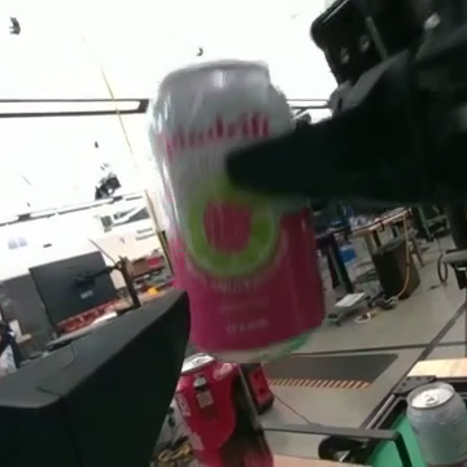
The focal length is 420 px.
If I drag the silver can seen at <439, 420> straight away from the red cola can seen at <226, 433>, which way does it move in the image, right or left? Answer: right
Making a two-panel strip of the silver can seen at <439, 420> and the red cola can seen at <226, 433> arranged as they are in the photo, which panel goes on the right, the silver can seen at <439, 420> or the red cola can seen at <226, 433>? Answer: the silver can
